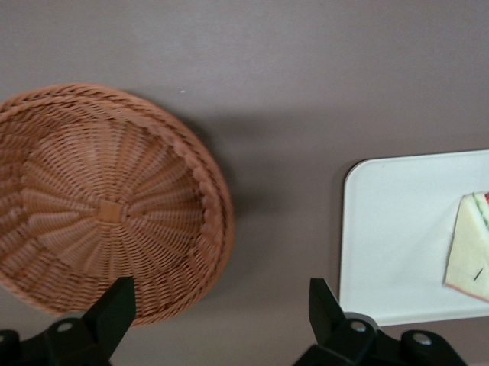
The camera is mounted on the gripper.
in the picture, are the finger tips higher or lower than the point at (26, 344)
In the picture, the finger tips appear higher than the point at (26, 344).
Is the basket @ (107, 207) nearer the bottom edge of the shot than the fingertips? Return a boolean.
False.
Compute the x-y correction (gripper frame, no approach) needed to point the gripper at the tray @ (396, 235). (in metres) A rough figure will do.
The in-plane displacement from the gripper axis to the tray @ (396, 235) amounts to 0.22m to the right and 0.06m down.
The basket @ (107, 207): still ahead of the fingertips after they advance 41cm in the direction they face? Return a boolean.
false
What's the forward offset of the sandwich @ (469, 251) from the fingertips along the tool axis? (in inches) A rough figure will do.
8in.
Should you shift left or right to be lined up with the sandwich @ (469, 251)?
Right, judging by the image.
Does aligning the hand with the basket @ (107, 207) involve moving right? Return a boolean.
false
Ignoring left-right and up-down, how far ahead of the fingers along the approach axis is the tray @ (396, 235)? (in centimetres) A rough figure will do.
Still 24cm.
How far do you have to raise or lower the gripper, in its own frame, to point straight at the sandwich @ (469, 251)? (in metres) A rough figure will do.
The up/down move of the end effector in its own frame that lines it up with the sandwich @ (469, 251) is 0.07m down.
